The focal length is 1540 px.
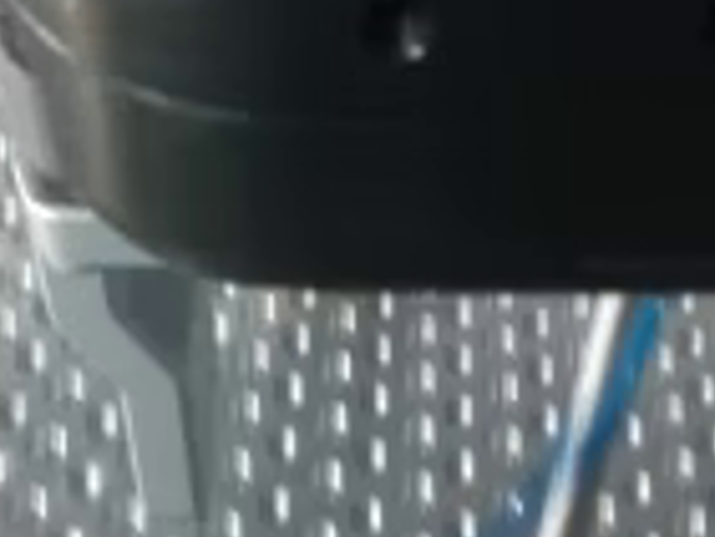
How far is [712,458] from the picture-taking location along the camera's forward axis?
0.35 m

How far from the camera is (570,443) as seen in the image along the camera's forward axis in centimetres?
24.3

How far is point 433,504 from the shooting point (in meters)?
0.33

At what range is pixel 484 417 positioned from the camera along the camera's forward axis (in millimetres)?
355

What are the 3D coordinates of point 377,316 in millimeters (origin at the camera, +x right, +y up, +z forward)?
(5, -12, 385)

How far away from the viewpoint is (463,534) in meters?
0.32

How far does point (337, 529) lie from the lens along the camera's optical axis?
1.042ft

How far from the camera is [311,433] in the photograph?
0.34 meters

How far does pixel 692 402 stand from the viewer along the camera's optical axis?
1.213 feet

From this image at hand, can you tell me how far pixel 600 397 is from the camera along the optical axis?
238 mm

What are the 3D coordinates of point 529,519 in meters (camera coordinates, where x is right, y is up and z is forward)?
(0.037, -0.054, 0.327)
